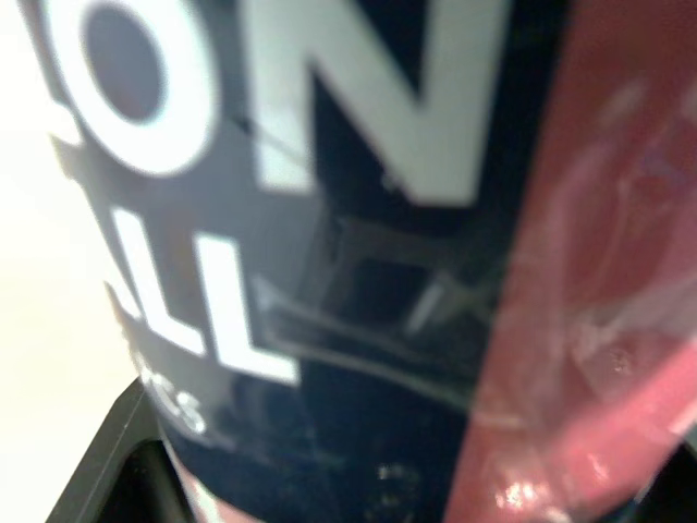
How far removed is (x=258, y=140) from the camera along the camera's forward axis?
3.6 cm

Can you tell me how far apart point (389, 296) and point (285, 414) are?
18mm

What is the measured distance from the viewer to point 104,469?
0.058m

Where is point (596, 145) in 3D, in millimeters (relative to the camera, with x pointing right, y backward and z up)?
(21, -36, 10)

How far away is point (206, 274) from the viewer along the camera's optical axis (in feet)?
0.135

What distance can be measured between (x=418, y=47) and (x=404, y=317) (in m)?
0.023

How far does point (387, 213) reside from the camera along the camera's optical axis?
0.119 ft

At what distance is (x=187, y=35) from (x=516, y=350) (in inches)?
1.61

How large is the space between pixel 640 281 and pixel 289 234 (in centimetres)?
3.7

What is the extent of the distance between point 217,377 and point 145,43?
33 millimetres

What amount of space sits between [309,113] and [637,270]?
37mm

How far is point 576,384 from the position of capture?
4.9 cm

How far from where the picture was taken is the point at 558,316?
1.69 inches

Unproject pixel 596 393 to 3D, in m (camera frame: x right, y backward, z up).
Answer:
(0.030, -0.051, -0.016)

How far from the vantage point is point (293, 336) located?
0.137 feet

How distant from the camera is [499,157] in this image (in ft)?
0.113

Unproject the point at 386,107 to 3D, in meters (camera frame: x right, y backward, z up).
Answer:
(0.003, -0.034, 0.012)

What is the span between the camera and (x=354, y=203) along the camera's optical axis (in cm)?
3.6
